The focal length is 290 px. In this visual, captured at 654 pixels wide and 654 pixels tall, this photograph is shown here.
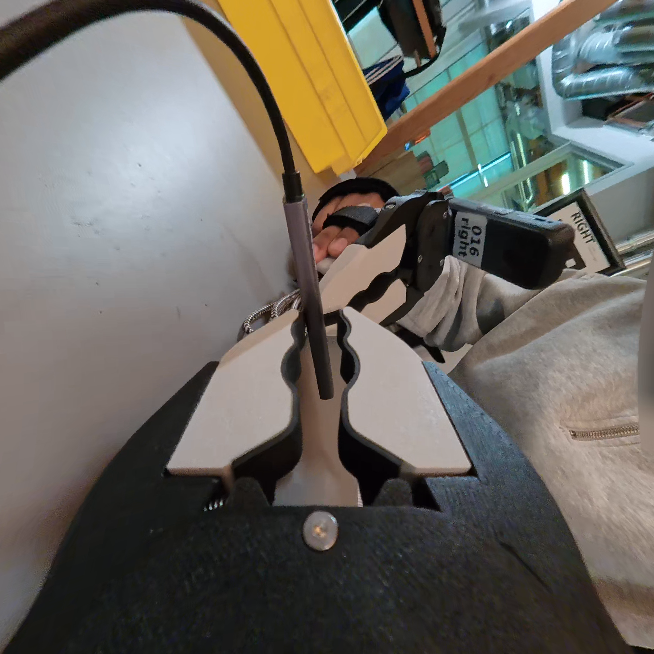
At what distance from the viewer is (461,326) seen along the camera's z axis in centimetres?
46.4

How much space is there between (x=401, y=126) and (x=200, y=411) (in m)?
3.111

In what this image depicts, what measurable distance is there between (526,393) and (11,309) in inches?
14.82

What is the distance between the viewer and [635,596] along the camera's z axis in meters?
0.201

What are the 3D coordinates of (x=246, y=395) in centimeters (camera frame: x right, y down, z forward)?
(-2.2, 1.9, 8.0)

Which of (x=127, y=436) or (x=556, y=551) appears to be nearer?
(x=556, y=551)

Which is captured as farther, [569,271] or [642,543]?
[569,271]

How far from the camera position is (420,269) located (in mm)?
230

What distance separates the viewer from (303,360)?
8.03 inches

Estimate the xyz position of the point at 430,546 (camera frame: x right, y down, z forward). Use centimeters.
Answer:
(1.7, 3.6, 4.7)

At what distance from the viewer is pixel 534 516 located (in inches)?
2.15

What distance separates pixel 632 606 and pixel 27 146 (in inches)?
16.60

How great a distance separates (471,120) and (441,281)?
5.970m

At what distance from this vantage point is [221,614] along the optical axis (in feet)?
0.132

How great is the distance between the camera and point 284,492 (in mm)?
144

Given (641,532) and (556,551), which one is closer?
(556,551)

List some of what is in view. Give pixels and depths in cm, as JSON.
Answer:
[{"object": "hub", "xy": [305, 269], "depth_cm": 12.0}, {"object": "yellow bin", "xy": [316, 77], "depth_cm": 34.2}]

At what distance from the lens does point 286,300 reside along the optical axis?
0.620ft
